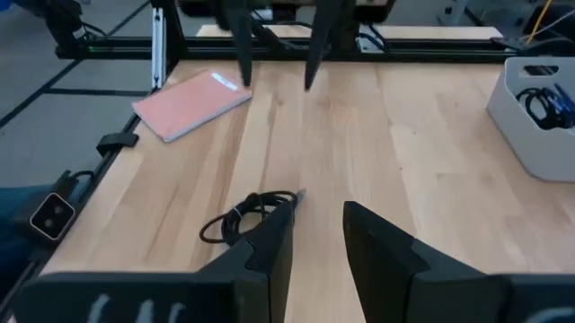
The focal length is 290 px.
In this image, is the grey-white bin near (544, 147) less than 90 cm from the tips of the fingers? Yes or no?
yes
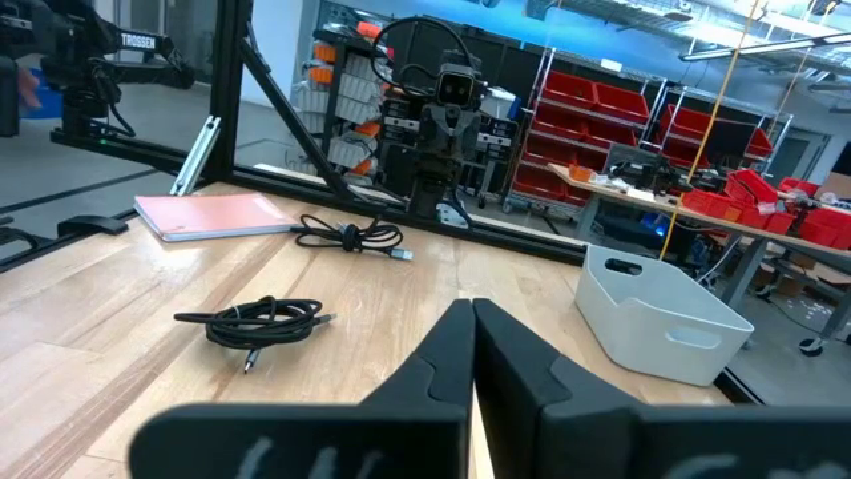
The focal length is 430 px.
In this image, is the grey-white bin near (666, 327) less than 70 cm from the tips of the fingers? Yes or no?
yes
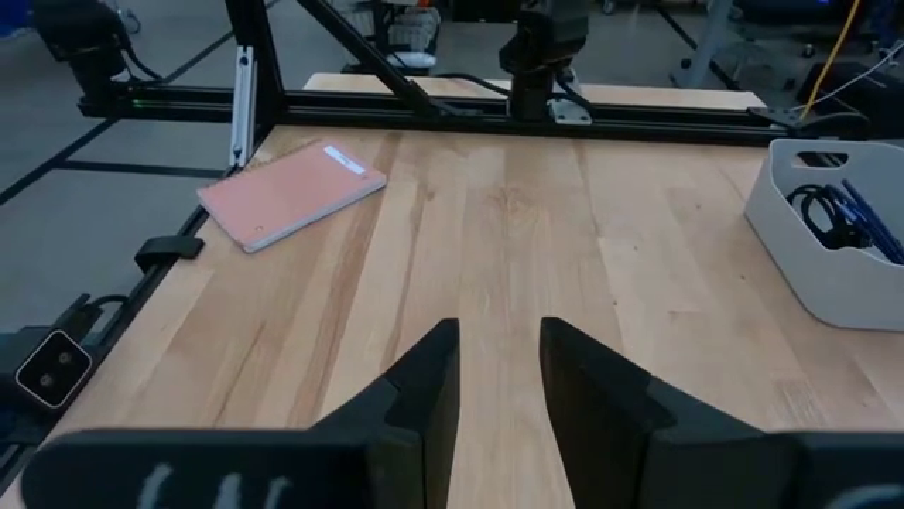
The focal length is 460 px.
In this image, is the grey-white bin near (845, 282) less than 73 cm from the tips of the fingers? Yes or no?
yes
